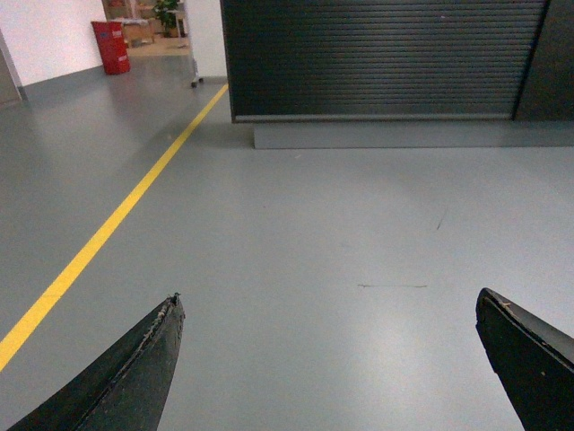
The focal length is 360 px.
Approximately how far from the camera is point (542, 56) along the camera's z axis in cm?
159.7

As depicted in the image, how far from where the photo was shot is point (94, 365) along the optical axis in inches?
2.93

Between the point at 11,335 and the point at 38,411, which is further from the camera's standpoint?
the point at 11,335

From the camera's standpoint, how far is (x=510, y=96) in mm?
1696

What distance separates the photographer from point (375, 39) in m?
1.597

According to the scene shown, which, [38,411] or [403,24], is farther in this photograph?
[403,24]

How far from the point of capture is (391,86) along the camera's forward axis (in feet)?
5.557

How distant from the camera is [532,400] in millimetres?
78

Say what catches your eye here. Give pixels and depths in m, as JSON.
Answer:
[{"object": "checkout", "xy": [386, 58], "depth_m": 1.634}]

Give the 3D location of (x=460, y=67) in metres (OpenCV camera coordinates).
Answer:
(0.761, -0.719, 1.640)

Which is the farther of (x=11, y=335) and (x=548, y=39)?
(x=548, y=39)

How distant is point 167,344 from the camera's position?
0.292 ft

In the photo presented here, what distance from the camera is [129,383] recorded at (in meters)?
0.074

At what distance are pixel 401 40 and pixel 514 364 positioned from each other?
1.788 m

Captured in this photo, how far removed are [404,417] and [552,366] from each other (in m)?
0.697

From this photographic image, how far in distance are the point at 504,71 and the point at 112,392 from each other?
78.93 inches

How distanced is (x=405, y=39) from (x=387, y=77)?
0.175 m

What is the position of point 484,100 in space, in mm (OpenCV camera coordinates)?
(908, -594, 1708)
